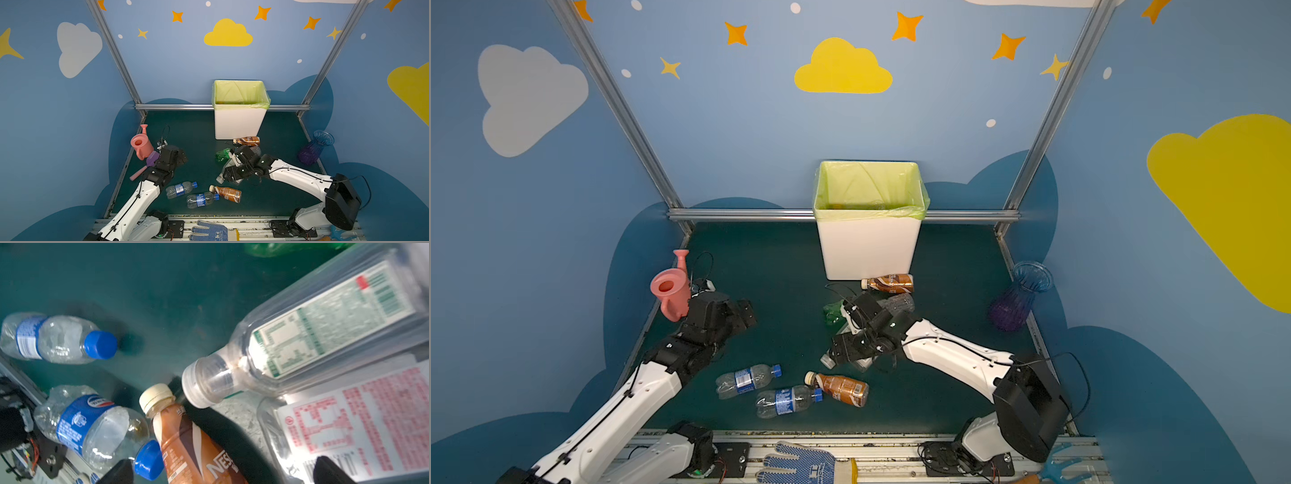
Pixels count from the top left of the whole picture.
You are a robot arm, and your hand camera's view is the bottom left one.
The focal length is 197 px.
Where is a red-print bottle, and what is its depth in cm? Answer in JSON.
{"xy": [384, 420], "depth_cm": 10.9}
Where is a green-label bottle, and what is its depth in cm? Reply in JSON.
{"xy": [329, 324], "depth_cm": 10.2}
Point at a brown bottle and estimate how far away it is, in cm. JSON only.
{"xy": [209, 477], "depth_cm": 15.3}
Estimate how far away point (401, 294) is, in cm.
8.9
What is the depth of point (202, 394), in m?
0.160
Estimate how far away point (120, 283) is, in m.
0.240
